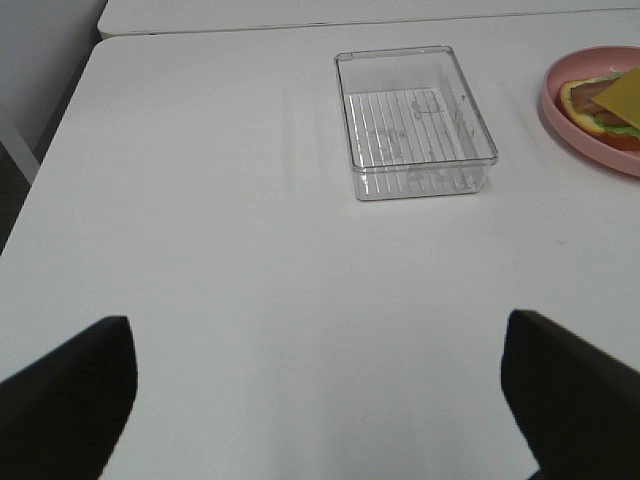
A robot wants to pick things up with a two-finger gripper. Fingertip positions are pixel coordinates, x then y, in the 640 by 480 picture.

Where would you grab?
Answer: [[441, 122], [489, 122]]

